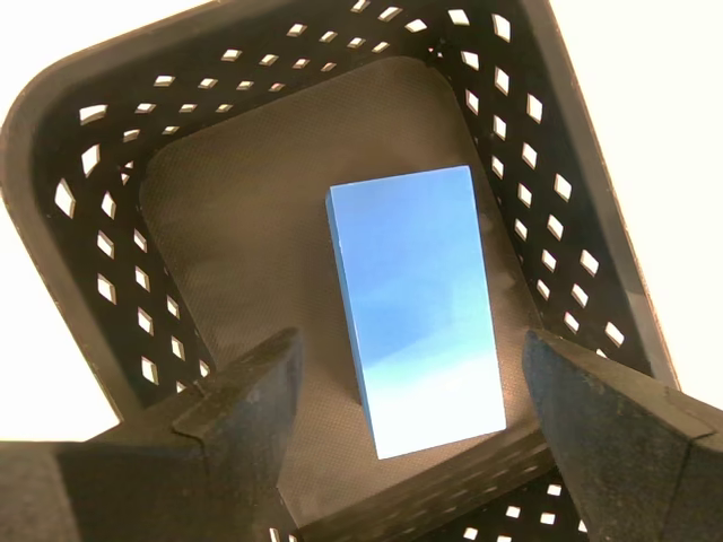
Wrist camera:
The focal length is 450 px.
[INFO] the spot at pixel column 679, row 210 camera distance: 7.3 inches
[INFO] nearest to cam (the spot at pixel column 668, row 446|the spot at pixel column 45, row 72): The spot at pixel column 668, row 446
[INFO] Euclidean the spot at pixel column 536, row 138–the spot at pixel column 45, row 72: 4.9 inches
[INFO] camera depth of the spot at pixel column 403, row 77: 6.3 inches
